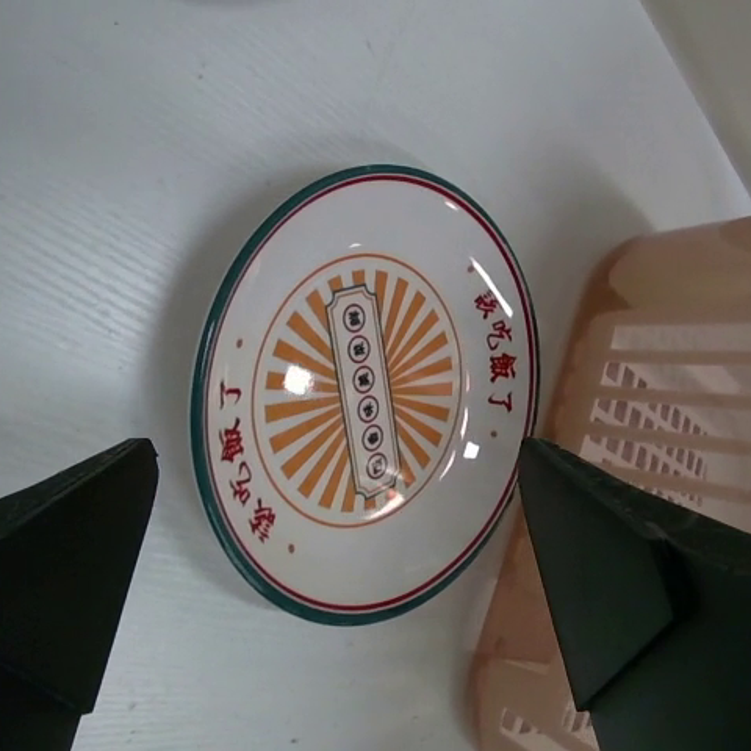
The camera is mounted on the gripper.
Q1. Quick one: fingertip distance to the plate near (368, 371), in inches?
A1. 5.3 in

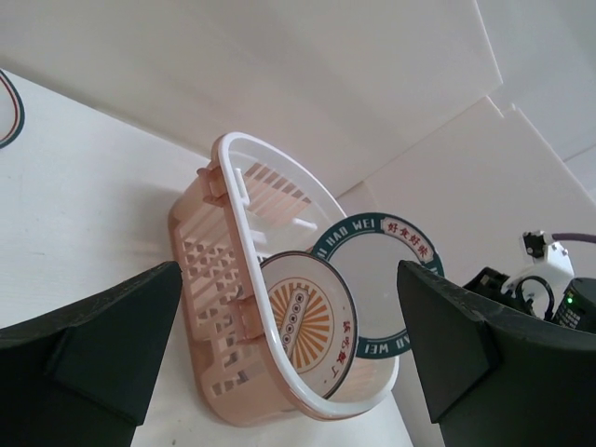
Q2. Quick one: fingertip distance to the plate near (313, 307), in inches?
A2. 12.8 in

